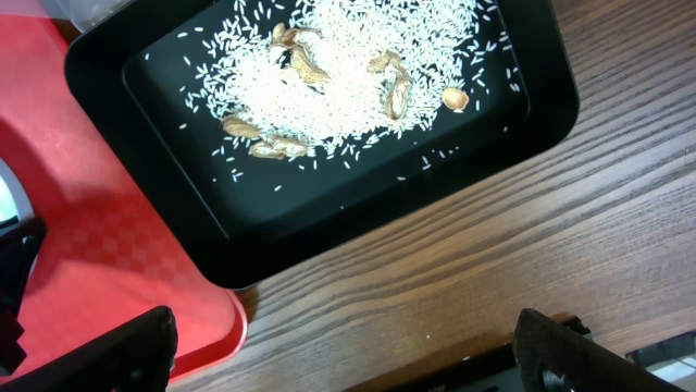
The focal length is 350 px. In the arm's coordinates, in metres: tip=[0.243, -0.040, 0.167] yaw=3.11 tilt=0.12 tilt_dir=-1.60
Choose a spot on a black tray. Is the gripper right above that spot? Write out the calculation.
Black tray: pixel (250, 229)
Where the gripper would land: (346, 169)
Offset right in the picture ≈ -0.075 m
Offset up in the picture ≈ -0.049 m
Picture right, in the arm's axes = (cos(yaw), sin(yaw)) = (cos(3.11), sin(3.11)) = (-1.000, 0.032)
Picture up, in the arm's axes = (-sin(yaw), cos(yaw)) = (-0.032, -1.000)
Move = offset right * picture right + offset up * picture up = -0.075 * (-1.000, 0.032) + (-0.049) * (-0.032, -1.000) = (0.077, 0.047) m
New position = tip + move = (0.243, -0.040) + (0.077, 0.047) = (0.320, 0.007) m
Distance to move = sqrt(0.077^2 + 0.047^2) = 0.090 m
Lined up (within 0.02 m)? 0.090 >= 0.02, so no
